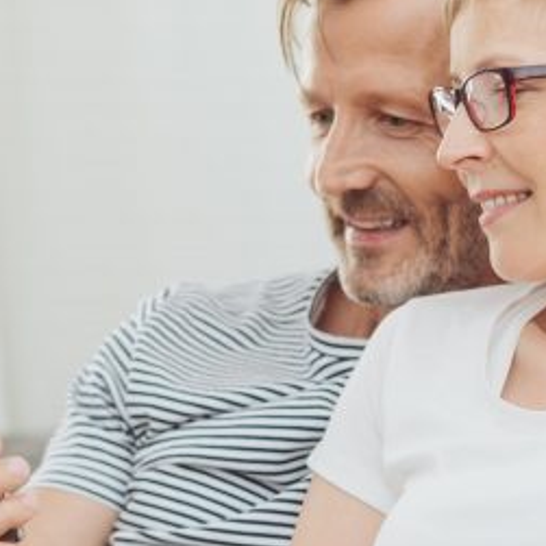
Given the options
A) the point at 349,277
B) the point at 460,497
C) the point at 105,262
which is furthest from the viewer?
the point at 105,262

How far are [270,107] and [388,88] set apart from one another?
1.13 metres

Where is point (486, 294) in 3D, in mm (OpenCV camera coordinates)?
(176, 18, 1601)

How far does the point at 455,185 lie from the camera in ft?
6.02

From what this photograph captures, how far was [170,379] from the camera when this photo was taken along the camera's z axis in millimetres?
1892

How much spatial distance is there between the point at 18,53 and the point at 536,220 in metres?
1.92

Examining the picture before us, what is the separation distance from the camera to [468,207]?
6.00ft

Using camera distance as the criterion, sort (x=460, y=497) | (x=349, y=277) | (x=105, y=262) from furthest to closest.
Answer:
(x=105, y=262) → (x=349, y=277) → (x=460, y=497)

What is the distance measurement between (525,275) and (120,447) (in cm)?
57

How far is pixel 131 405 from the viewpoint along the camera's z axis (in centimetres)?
190

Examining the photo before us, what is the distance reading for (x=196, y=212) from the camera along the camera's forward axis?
3.04 metres

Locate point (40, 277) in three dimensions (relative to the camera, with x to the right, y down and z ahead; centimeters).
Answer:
(-39, 1, 327)

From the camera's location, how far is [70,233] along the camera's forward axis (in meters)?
3.23

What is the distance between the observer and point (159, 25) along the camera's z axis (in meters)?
3.09

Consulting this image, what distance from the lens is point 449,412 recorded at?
1.48 m

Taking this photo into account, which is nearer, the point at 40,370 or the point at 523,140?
the point at 523,140

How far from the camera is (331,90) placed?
1870mm

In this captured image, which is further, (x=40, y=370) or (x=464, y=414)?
(x=40, y=370)

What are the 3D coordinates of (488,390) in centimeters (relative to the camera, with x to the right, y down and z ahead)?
(16, 9, 148)

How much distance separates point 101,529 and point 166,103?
1321 millimetres

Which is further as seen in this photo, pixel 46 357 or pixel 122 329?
pixel 46 357

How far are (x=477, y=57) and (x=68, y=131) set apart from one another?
1.79 meters

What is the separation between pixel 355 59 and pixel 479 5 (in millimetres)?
348
